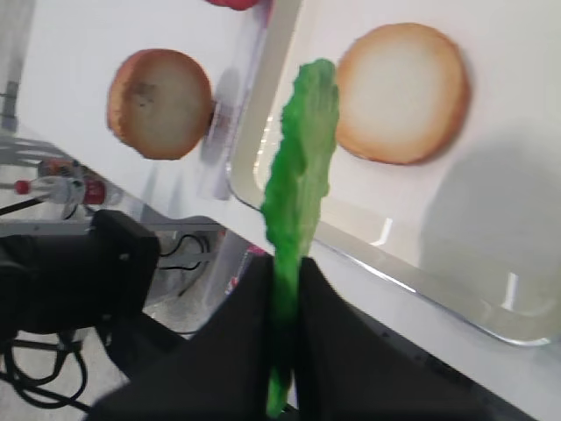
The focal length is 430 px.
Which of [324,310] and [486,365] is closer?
[324,310]

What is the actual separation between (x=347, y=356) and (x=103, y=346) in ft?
1.531

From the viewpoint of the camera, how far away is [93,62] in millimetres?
530

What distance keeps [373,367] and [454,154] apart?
0.239m

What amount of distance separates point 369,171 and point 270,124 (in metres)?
0.103

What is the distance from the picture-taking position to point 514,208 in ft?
0.843

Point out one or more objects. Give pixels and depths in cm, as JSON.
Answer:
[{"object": "lettuce", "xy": [298, 197], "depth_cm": 10.5}]

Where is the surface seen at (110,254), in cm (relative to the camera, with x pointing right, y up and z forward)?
(-18.1, -6.0, 44.9)

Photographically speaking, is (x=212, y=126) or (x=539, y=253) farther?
(x=212, y=126)

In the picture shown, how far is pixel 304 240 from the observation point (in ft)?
0.375

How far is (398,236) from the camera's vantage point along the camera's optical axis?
29.6 centimetres

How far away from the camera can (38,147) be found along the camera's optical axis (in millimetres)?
1238

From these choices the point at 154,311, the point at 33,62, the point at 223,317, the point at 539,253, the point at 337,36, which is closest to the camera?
the point at 223,317

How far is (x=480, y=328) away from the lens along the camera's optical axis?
0.796 feet

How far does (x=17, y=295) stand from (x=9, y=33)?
3.211 meters

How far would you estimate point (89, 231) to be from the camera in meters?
0.481

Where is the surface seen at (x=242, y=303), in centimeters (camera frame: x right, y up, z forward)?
(-0.9, -2.2, 9.1)

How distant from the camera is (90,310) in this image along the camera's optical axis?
44.0 cm
